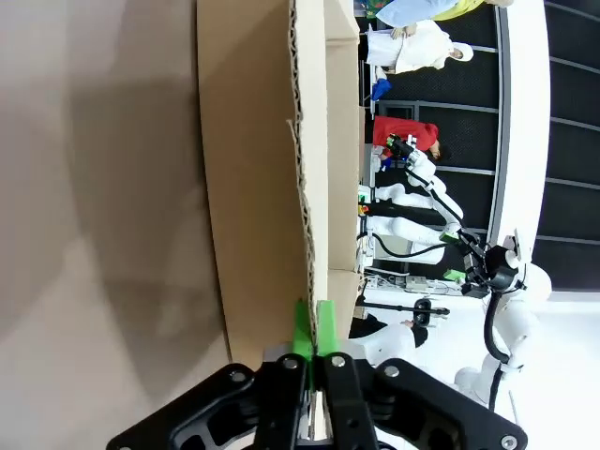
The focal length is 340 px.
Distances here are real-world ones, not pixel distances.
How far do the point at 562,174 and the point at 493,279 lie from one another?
14.899 feet

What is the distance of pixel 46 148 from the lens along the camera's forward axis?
0.393ft

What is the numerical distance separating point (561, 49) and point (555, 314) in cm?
375.0

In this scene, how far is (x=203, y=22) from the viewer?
205 mm

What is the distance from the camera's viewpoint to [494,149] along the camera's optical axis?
398.4 cm

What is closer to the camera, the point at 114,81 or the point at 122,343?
the point at 114,81

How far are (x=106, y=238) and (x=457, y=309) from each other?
5.108 m

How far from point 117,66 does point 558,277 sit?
19.232ft

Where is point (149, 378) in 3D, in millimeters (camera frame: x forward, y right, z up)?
(201, -102, -101)

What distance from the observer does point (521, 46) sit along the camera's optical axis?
10.344ft

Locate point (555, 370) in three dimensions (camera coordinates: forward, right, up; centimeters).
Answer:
(298.6, 305.8, -168.0)

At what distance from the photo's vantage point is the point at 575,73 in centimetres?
306.0

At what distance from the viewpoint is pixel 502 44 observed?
3289 millimetres

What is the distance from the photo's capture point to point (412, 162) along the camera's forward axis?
191.7cm

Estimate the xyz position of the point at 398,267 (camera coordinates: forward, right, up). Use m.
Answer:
(5.002, 1.508, -0.569)

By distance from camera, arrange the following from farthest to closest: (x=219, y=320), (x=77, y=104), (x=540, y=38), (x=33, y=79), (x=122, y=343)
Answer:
(x=540, y=38) → (x=219, y=320) → (x=122, y=343) → (x=77, y=104) → (x=33, y=79)

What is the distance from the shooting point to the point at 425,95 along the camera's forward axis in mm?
4030

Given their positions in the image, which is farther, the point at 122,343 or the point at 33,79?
the point at 122,343

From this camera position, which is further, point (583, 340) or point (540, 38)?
point (583, 340)

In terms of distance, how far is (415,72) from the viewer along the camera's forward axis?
12.938 feet

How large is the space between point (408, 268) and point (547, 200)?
2352 mm

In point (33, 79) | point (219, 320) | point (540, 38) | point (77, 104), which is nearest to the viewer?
point (33, 79)

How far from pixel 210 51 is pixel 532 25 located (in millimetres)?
4761
